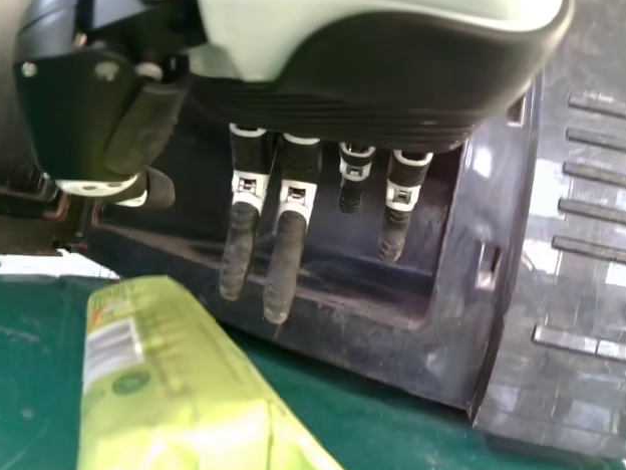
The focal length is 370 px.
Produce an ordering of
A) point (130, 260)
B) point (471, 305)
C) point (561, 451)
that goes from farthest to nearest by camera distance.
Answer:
point (130, 260)
point (471, 305)
point (561, 451)

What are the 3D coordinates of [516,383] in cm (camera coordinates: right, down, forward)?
(9.2, 6.9, 14.4)

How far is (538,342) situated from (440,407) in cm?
7.2

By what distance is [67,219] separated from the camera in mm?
298

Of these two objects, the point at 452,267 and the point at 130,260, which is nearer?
the point at 452,267

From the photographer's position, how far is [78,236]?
12.12 inches

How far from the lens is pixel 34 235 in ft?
0.875

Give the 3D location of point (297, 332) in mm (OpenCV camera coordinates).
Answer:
(-10, 59, 219)

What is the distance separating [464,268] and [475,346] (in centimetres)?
4.2

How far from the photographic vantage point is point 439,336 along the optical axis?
0.184 m

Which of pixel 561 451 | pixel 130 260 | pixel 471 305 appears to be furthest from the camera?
pixel 130 260

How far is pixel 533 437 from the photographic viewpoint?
135 mm

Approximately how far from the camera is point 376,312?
7.97 inches

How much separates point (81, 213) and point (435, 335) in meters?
0.322

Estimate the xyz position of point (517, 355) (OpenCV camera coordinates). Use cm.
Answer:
(9.2, 5.6, 14.6)

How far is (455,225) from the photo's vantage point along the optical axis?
0.615 ft

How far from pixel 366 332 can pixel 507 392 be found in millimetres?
83

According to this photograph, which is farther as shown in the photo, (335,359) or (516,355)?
(335,359)

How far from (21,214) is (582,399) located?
403 mm

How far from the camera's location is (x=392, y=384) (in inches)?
7.55

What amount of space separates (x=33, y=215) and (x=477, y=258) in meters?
0.345

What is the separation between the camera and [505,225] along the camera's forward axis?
0.176 meters
